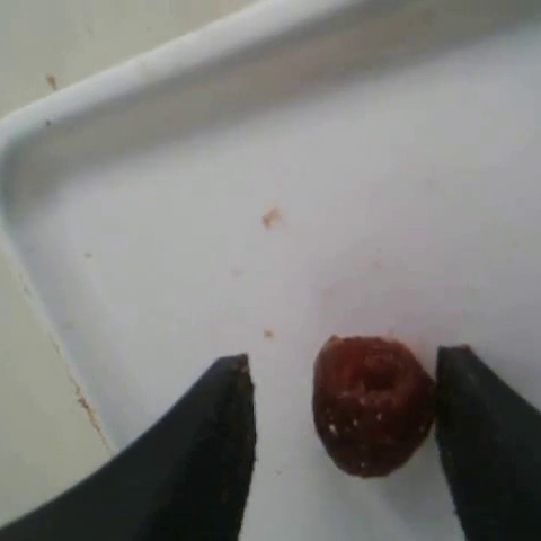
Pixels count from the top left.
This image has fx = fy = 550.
How wide should I open the fingers to get around the wrinkled dark reddish-brown date? (in inches)
Answer:
About 1.0 inches across.
Estimate the camera's range to the wrinkled dark reddish-brown date. (in inches)
Answer:
Approximately 4.4 inches.
